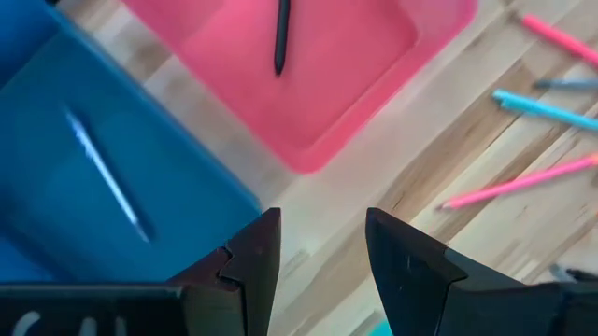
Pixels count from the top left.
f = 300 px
> Quick one: depth of the pink pencil at (540, 177) in m? Return JSON.
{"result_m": 0.299}
> How far must you still advance to be level with the black pen at (281, 54) in m? Return JSON.
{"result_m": 0.191}
> Lateral offset direction of the black pen at (281, 54) relative to the TCP: left or right? Return JSON.
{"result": "left"}
